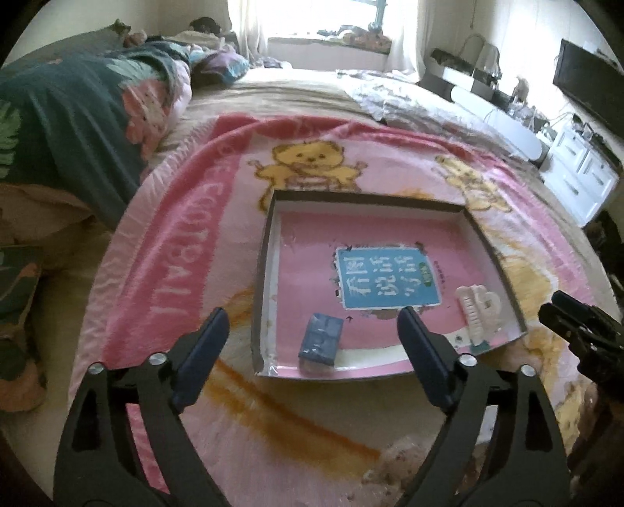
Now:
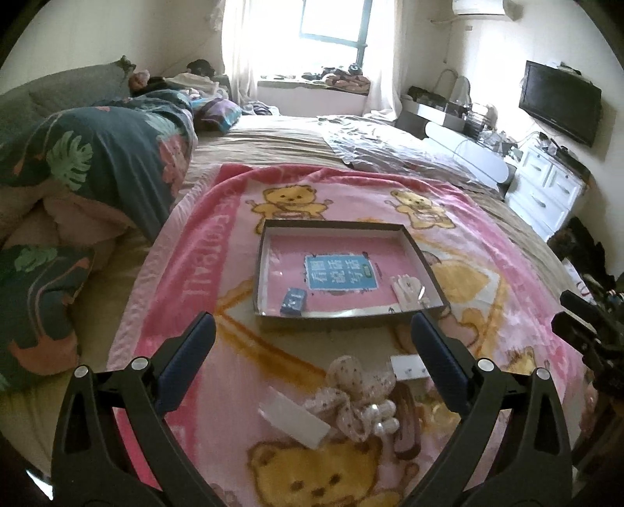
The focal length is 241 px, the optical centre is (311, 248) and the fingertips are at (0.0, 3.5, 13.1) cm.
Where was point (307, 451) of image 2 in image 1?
out of view
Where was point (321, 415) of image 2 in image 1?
out of view
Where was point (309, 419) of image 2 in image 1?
out of view
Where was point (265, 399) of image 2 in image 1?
[275, 490]
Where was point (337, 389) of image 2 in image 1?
[387, 484]
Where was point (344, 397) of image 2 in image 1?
[396, 496]
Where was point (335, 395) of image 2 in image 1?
[383, 495]
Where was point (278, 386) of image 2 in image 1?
[295, 471]
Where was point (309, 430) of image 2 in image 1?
out of view
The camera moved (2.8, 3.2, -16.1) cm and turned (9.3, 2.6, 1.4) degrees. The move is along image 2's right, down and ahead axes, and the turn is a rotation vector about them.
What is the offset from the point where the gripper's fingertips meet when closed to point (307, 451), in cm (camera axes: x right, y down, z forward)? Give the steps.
In image 1: out of view, so can't triangulate
Estimated depth: about 19.7 cm
Right of the camera: about -0.4 cm
Down from the camera: about 22.5 cm
From the fingertips = (right, down, depth) - fingertips = (-0.4, 22.5, 19.7) - (0.0, 3.5, 13.1) = (-0.4, 19.0, 6.6) cm
Between the fingers? no
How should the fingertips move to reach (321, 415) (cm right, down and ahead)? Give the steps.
In image 1: out of view, so can't triangulate
Estimated depth: about 21.7 cm
Right of the camera: about 1.0 cm
Down from the camera: about 18.2 cm
From the fingertips = (right, down, depth) - fingertips = (1.0, 18.2, 21.7) - (0.0, 3.5, 13.1) = (1.0, 14.7, 8.6) cm
Between the fingers? no
